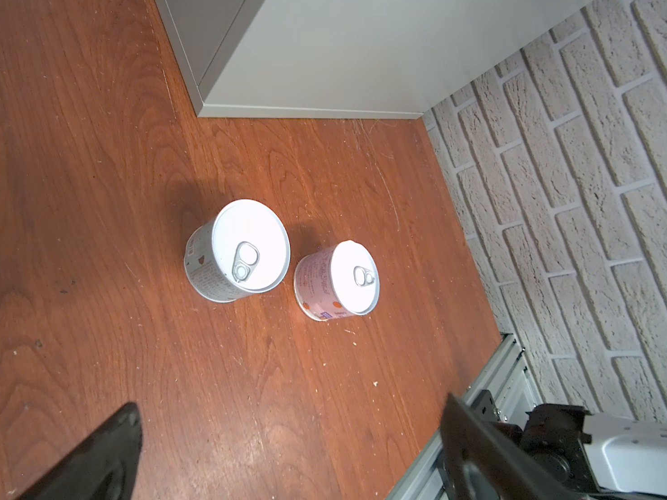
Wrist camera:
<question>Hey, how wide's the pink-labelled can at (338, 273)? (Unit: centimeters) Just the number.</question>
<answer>9.5</answer>
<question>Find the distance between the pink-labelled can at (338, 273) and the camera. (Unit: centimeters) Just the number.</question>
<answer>30.8</answer>
